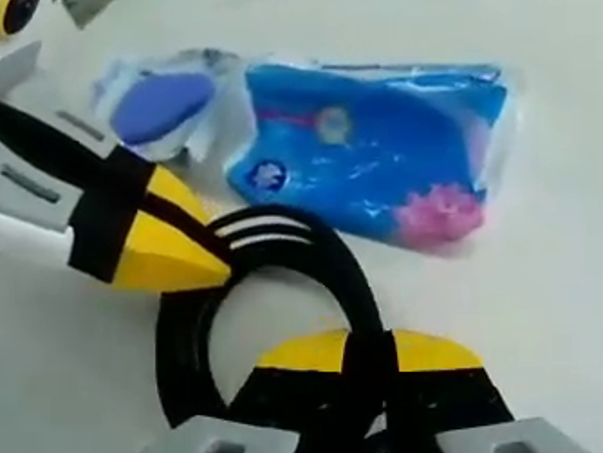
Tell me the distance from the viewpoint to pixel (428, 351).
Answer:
0.091 metres
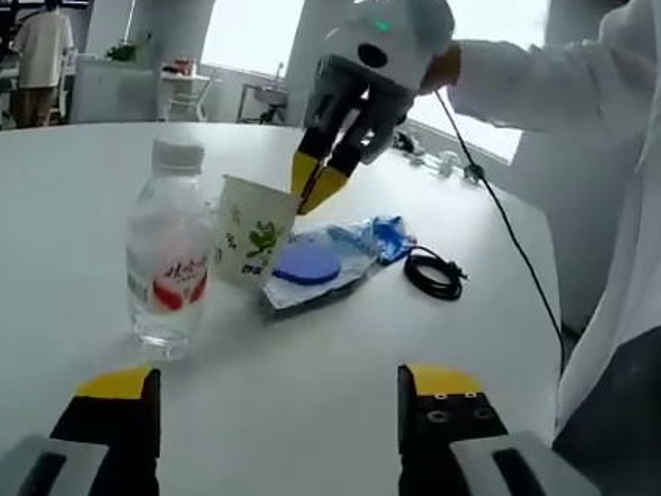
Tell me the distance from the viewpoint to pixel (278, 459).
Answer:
0.198 metres
